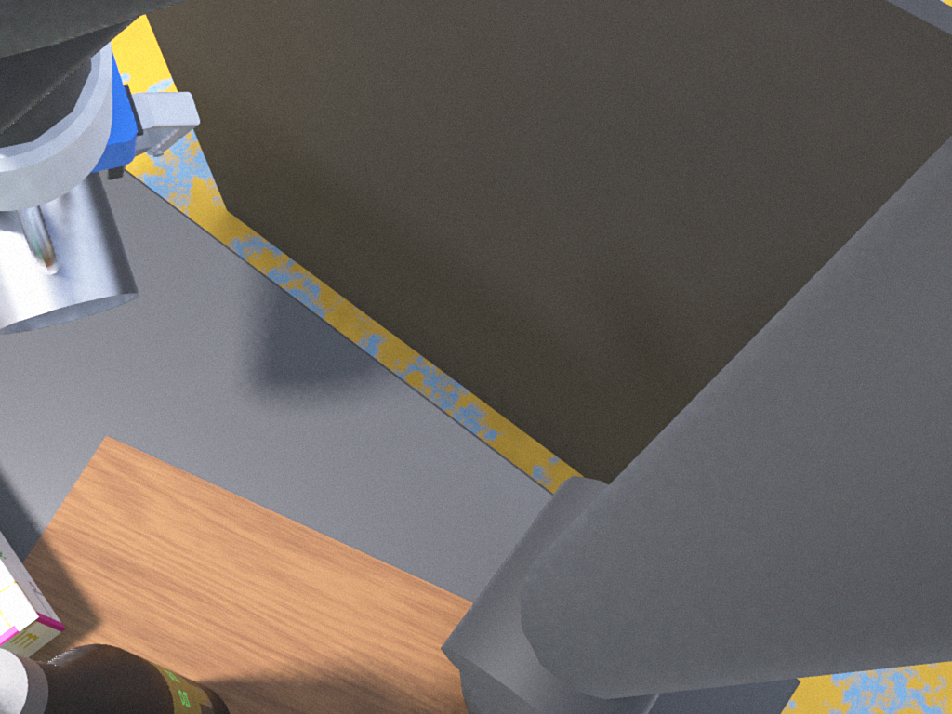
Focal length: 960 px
Work out how far the spot at (37,117) is from the camera's viewpoint. Tell me briefly.
Somewhere near 0.257 m.
Work out how far the spot at (447,154) is from the camera's viewpoint. Tell me briefly.
Somewhere near 1.065 m.
Work out how far the spot at (46,637) is from the camera's viewpoint. Tell me briefly.
Somewhere near 0.538 m.
Work out how far the spot at (169,682) is from the camera's viewpoint. Tell me briefly.
Somewhere near 0.432 m.
Work out how far the spot at (4,613) is from the camera's viewpoint. Tell me briefly.
Somewhere near 0.514 m.
Work out how far the spot at (581,506) is from the camera's viewpoint. Tell me briefly.
Somewhere near 0.385 m.
